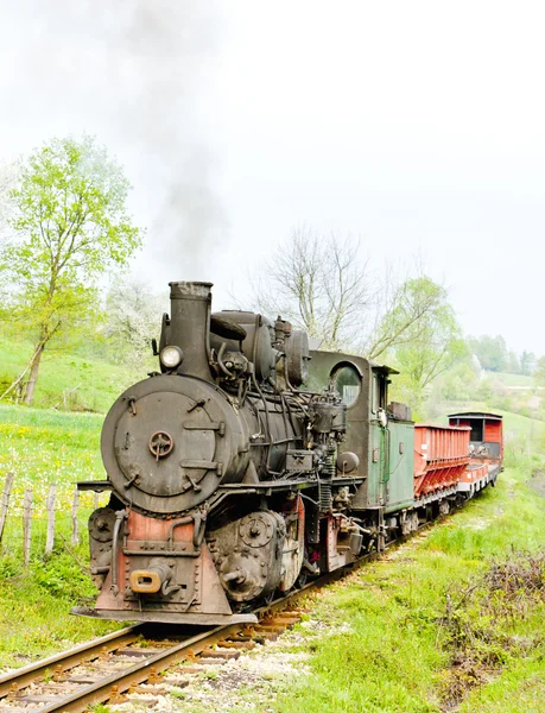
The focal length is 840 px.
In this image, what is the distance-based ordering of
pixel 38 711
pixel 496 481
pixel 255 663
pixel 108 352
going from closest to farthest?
pixel 38 711, pixel 255 663, pixel 496 481, pixel 108 352

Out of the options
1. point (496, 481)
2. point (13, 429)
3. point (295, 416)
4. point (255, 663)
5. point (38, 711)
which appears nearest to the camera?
point (38, 711)

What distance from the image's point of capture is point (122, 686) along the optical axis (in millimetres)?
6348

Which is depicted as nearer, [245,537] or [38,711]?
[38,711]

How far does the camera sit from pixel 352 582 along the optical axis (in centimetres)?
1159

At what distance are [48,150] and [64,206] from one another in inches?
90.3

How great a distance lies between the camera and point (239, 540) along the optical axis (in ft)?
26.8

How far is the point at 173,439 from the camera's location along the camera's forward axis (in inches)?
318

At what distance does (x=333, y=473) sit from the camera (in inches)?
432

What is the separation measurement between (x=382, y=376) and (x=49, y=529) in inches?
221

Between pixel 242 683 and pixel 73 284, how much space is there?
95.0 ft

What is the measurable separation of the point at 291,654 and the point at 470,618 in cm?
203

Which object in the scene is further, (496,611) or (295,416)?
(295,416)

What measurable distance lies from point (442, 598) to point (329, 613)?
1.32 metres

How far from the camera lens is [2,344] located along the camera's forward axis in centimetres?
4647

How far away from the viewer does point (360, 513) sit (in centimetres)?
1270

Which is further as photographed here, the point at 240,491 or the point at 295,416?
the point at 295,416

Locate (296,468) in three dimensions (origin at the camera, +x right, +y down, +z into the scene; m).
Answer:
(0.28, 1.31, 9.82)

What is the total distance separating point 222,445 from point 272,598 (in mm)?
2312

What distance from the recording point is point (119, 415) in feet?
27.4

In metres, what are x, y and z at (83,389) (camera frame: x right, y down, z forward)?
(-9.37, 1.62, 41.91)

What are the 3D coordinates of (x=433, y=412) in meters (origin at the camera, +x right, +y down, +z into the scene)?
(13.13, 4.59, 68.62)

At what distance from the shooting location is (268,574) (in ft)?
26.3
